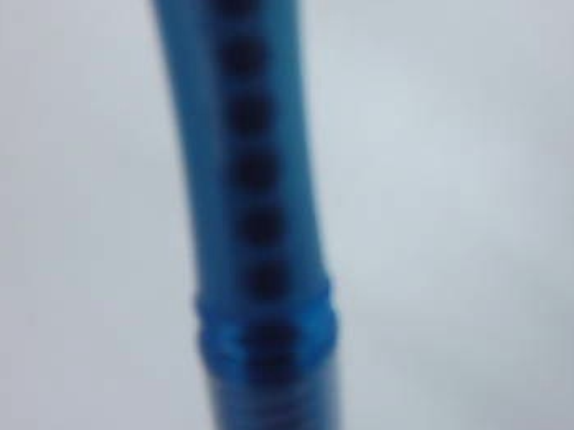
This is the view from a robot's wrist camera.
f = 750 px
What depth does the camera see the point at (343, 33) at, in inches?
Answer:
11.1
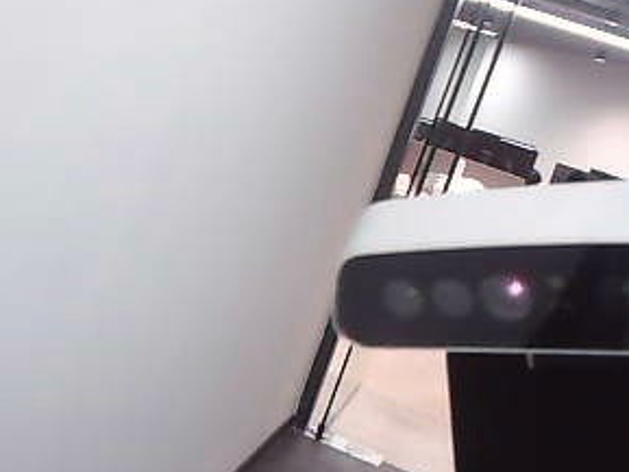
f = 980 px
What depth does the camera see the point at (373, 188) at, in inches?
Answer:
109.7
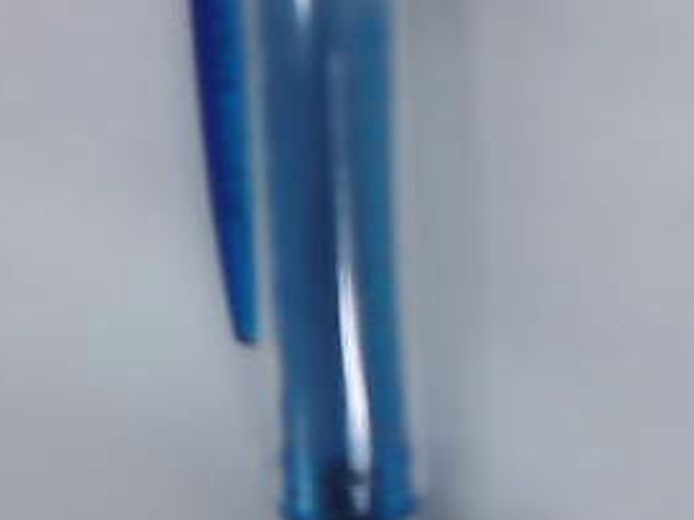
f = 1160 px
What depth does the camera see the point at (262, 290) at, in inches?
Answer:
3.7
